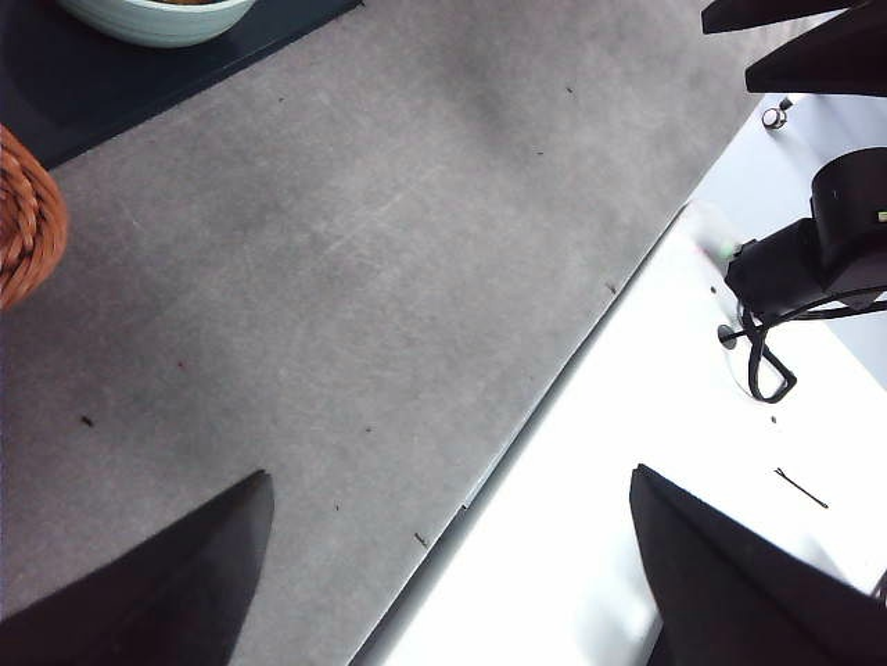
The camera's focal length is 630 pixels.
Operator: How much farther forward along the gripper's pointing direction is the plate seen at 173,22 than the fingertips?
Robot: ~0.209m
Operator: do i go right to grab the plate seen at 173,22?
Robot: no
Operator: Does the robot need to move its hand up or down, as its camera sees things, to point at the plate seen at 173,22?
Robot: up
